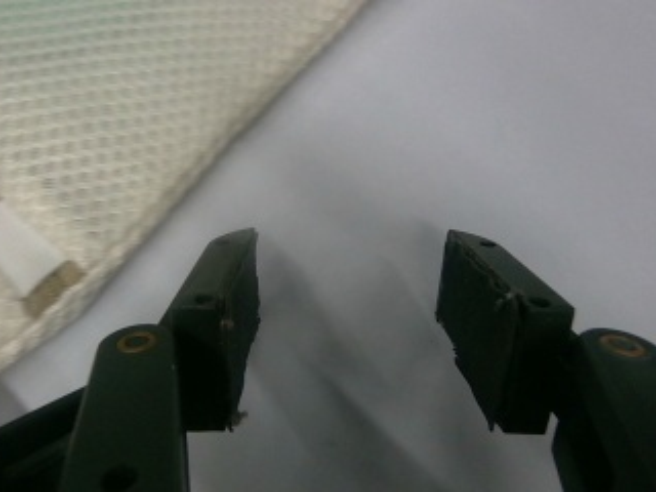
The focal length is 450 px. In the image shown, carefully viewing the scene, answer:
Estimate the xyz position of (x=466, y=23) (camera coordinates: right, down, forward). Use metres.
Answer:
(0.050, -0.080, 0.162)

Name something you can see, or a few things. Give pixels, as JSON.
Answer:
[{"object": "mesh bag", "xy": [74, 132]}]

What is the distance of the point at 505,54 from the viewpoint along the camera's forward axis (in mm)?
160

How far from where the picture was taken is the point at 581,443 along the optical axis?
64mm

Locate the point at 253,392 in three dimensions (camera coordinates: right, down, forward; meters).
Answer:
(-0.019, 0.038, 0.114)

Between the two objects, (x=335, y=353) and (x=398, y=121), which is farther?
(x=398, y=121)

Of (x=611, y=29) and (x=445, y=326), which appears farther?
(x=611, y=29)

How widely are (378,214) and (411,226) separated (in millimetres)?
10

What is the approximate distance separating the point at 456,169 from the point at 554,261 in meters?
0.040

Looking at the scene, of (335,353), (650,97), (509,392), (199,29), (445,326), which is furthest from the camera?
(650,97)

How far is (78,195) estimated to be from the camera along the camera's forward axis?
0.119 metres

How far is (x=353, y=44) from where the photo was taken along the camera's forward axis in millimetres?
152

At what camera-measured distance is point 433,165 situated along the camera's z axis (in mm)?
142

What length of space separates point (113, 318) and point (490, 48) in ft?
0.500

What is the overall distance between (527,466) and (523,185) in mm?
82

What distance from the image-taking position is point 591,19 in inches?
6.74

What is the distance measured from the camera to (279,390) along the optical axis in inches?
4.55

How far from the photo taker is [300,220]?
130 millimetres
